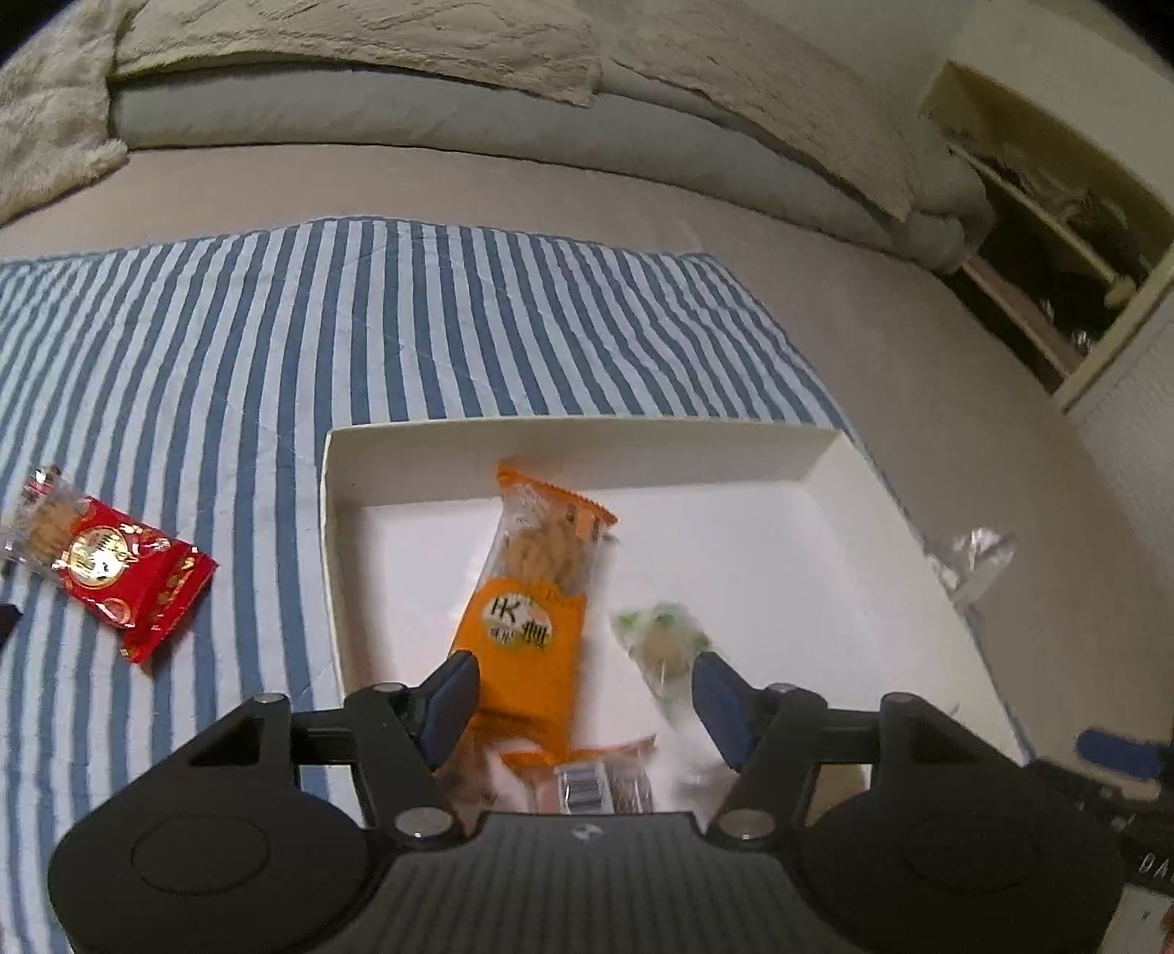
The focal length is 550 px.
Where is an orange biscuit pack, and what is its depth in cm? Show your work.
Pixel: (527, 607)
Opposite edges: (471, 598), (583, 621)
Apparent size = sqrt((583 - 471)^2 + (621 - 598)^2) = 114 px
Real size ≈ 4.5 cm
Depth = focal length * real size / apparent size = 550 * 4.5 / 114 = 21.7 cm
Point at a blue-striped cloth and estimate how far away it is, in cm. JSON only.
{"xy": [185, 379], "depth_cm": 25.2}
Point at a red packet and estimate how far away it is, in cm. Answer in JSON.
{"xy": [140, 577], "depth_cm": 17.3}
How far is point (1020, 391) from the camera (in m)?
0.863
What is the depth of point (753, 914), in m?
0.044
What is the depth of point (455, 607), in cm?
23.4
